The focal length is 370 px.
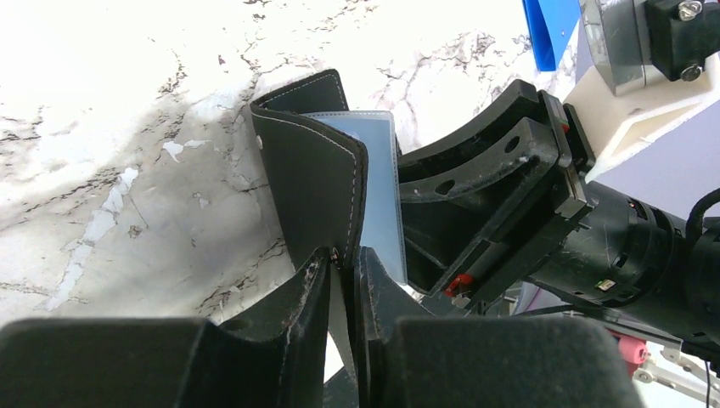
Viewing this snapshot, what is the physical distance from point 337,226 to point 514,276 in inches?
3.55

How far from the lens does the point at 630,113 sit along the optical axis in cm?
13.0

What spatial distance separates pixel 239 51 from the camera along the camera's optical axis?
0.174 metres

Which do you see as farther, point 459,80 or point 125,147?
point 459,80

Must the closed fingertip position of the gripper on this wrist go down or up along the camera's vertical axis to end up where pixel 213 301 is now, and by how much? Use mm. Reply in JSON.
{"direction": "down", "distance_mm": 28}

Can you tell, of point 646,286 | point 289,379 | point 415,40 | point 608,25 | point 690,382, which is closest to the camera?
point 289,379

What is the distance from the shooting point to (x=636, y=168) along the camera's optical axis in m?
0.611

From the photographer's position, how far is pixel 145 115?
0.149 meters

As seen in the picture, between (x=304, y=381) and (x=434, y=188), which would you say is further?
(x=434, y=188)

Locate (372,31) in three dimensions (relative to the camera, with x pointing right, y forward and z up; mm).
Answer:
(5, 236, 114)

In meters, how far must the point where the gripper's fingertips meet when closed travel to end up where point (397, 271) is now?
0.028

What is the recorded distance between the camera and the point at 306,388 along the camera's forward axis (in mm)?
75

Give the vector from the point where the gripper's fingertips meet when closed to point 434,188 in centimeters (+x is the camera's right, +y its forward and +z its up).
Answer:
(3.9, 1.8, 2.8)

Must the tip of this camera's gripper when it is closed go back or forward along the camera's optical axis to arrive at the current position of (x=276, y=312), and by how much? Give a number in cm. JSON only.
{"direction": "back", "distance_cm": 6.8}

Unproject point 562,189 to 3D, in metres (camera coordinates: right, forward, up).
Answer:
(0.073, 0.135, 0.007)

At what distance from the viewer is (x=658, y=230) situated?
16.5cm

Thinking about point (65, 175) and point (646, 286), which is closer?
point (65, 175)

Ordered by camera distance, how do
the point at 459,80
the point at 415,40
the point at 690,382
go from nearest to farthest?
the point at 415,40, the point at 459,80, the point at 690,382

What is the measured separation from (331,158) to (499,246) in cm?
9.0

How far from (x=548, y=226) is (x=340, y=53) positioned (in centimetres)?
15.3

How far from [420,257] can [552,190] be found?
0.254ft

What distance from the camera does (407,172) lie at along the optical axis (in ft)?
0.637

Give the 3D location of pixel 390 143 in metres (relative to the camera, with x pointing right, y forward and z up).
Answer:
(0.011, 0.151, 0.027)

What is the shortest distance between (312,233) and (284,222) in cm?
3.5

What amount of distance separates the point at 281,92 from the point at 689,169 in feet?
2.179

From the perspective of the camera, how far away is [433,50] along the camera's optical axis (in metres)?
0.289

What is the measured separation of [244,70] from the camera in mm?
177
